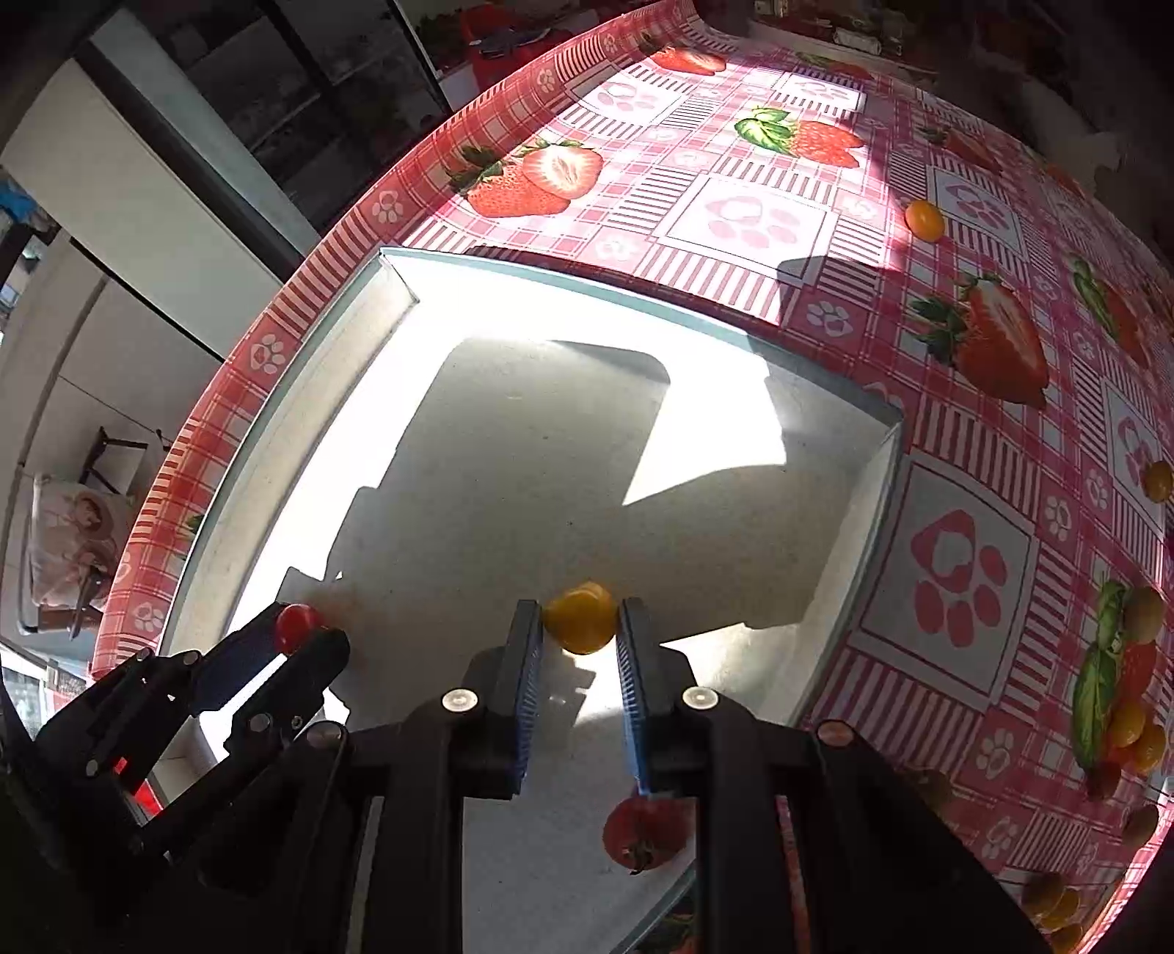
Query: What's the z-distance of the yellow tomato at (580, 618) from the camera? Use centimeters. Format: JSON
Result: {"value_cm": 12}
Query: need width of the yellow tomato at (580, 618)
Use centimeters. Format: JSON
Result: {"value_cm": 2}
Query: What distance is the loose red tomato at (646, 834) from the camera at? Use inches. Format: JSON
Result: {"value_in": 4}
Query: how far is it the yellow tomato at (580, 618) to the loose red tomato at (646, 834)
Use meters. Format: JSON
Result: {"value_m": 0.06}
